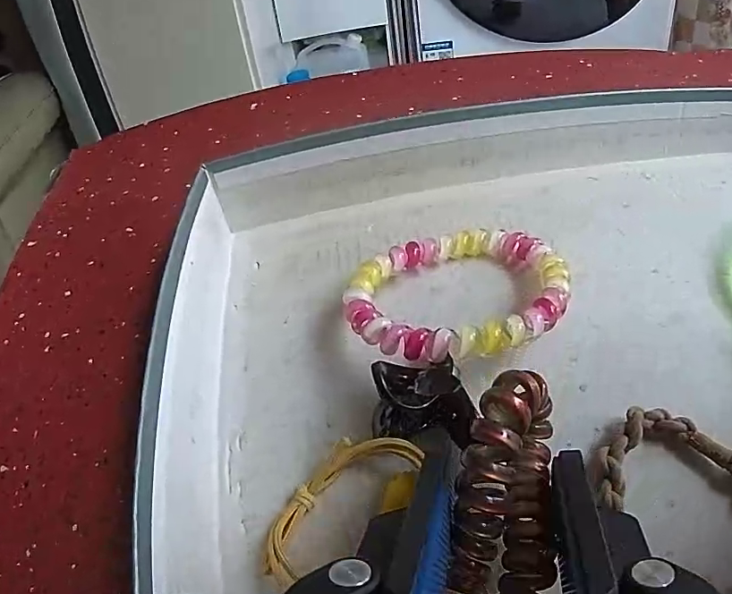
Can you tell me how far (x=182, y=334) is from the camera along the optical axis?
169 mm

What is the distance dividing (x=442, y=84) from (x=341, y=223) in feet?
0.432

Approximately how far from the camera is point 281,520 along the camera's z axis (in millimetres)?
138

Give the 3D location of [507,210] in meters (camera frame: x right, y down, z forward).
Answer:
(0.054, -0.034, 0.207)

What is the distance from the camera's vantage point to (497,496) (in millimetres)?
105

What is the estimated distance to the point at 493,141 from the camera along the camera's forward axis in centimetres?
21.4

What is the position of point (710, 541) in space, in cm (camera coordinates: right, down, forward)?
(8.4, 6.3, 11.0)

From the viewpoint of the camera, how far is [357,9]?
1040 mm

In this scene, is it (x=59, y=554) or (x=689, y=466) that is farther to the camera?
(x=59, y=554)

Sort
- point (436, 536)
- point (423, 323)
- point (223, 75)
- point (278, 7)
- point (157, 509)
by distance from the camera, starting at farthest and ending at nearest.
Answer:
point (278, 7) → point (223, 75) → point (423, 323) → point (157, 509) → point (436, 536)

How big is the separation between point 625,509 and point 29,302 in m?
0.272

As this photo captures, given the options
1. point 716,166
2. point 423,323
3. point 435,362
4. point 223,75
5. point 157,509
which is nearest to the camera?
point 157,509

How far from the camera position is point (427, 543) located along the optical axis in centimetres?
8.6

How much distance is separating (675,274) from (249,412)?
0.151m

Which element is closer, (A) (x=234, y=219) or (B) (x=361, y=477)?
(B) (x=361, y=477)

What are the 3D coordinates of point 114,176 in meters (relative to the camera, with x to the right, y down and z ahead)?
(-0.155, -0.071, 0.304)

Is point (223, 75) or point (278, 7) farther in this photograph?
point (278, 7)

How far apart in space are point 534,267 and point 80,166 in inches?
11.72

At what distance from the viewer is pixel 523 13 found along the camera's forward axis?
100.2 centimetres

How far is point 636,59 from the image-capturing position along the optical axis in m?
0.298

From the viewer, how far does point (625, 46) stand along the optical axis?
1040mm

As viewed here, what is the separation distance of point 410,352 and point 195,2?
782 mm

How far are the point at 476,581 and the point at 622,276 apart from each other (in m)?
0.118
